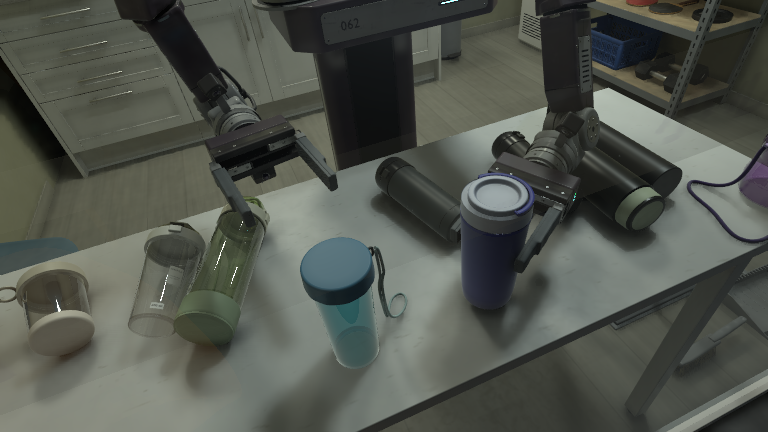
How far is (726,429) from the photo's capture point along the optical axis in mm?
1135

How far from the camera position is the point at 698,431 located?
1.137m

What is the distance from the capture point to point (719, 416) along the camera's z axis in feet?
3.701
